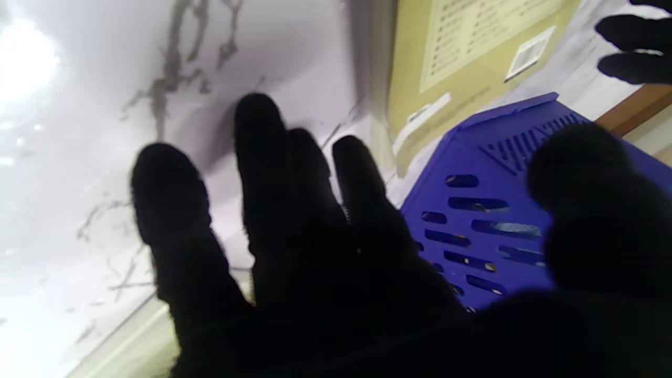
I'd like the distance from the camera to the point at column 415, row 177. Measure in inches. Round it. It's roughly 9 inches from the lens.
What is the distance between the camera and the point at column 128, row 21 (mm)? 71 millimeters or so.
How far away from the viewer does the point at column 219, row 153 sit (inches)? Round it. The depth is 4 inches.
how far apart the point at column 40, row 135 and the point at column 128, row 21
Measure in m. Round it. Close to 0.04 meters.
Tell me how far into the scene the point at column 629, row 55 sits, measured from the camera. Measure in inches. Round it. Roughly 8 inches.
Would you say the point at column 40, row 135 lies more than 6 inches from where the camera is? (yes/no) No.
